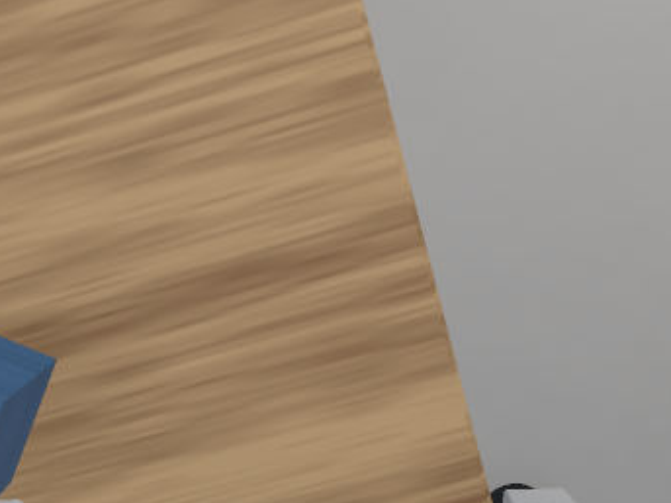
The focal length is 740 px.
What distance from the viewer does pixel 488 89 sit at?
0.859 meters

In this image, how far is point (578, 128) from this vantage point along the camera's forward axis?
2.840ft

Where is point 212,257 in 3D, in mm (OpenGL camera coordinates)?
(-34, -2, -203)

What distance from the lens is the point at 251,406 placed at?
20.9 cm

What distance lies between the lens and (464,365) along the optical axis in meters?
0.906

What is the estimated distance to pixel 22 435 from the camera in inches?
7.94

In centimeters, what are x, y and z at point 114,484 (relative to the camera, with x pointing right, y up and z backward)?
(-6.5, -6.8, -21.2)

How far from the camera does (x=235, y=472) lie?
0.696 ft

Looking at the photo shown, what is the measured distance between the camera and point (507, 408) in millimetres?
914

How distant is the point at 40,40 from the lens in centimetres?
19.5

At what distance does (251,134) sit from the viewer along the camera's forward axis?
198 millimetres
